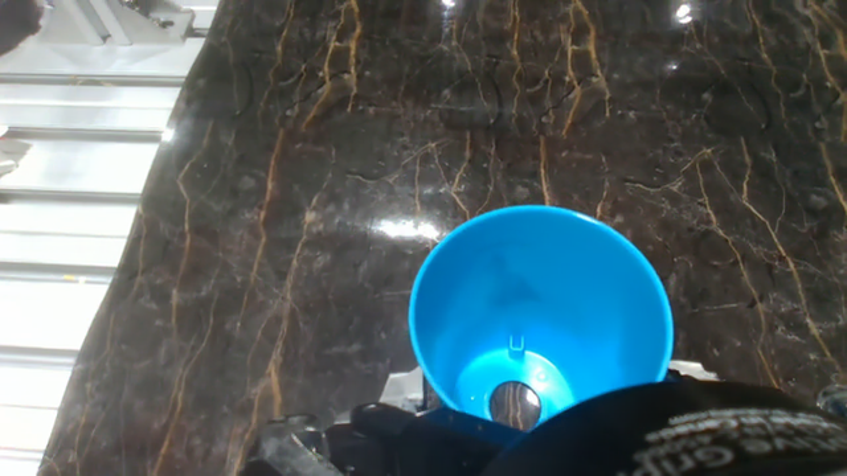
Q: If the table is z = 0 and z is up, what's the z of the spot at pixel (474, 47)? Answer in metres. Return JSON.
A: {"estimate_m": 0.000}
